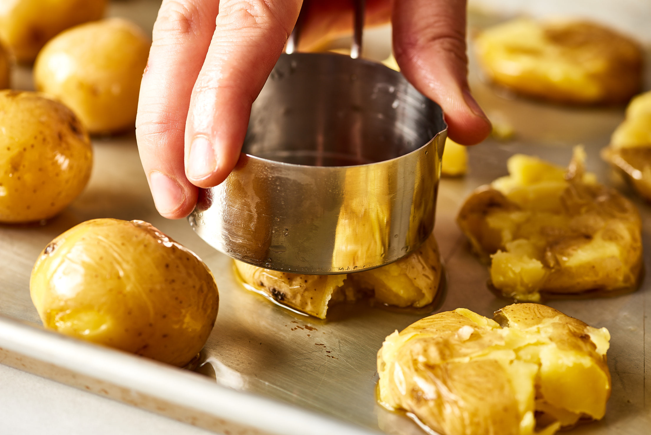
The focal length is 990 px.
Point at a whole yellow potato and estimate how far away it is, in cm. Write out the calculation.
Position in the image: (125, 289)
Opposite edges: (36, 262), (215, 317)
Apparent size = √((215 - 36)² + (317 - 262)²) = 187 px
Actual size ≈ 5.0 cm
Distance = focal length × actual size / apparent size = 990 × 5.0 / 187 = 26.5 cm
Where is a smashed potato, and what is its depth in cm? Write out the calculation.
Position in the image: (352, 286)
Opposite edges: (249, 288), (440, 276)
Apparent size = √((440 - 249)² + (288 - 276)²) = 191 px
Actual size ≈ 6.0 cm
Distance = focal length × actual size / apparent size = 990 × 6.0 / 191 = 31.1 cm
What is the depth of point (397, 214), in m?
0.293
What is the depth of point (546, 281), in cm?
32.4
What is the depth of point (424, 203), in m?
0.302
